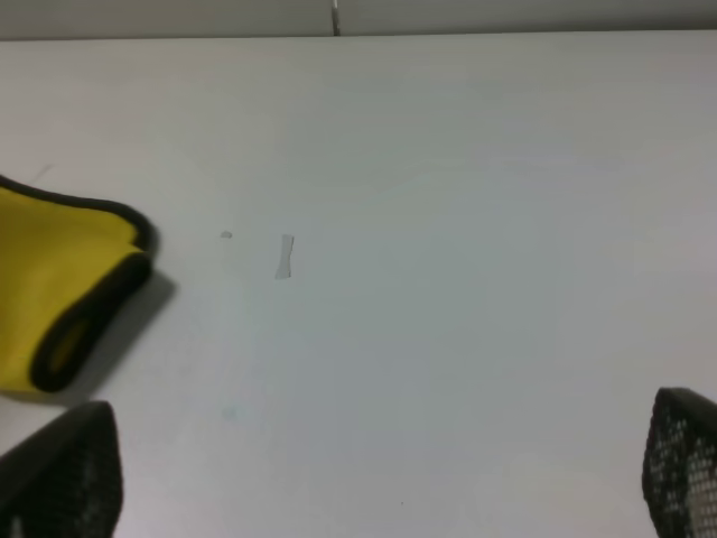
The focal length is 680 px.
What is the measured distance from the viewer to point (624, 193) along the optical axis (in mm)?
533

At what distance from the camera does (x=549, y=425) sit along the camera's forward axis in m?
0.41

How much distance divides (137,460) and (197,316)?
0.10 meters

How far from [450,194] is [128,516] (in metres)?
0.32

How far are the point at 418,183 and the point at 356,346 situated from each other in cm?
16.4

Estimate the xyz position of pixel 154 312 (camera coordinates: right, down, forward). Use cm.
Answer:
(-14.2, 2.9, 47.2)

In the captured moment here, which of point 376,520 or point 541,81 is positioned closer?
point 376,520

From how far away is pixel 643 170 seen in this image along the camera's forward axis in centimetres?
54.8

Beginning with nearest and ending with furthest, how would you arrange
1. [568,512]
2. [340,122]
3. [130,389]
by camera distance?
1. [568,512]
2. [130,389]
3. [340,122]

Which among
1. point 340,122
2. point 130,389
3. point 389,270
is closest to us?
point 130,389

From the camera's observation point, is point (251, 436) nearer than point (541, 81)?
Yes

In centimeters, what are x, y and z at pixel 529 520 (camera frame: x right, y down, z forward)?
(9.1, 13.6, 37.3)

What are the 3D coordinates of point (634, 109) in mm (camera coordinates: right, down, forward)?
(238, -140, 599)

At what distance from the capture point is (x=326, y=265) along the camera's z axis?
49.5cm

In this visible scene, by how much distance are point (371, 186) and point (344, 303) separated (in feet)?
0.39

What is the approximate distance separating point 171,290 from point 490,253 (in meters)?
0.23

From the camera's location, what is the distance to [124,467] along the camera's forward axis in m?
0.40

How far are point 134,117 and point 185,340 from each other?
0.838ft

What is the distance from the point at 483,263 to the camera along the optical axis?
49.2 centimetres

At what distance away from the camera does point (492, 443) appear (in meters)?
0.40

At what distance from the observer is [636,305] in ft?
1.52

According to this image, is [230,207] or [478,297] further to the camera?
[230,207]

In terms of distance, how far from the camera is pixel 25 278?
45.2cm
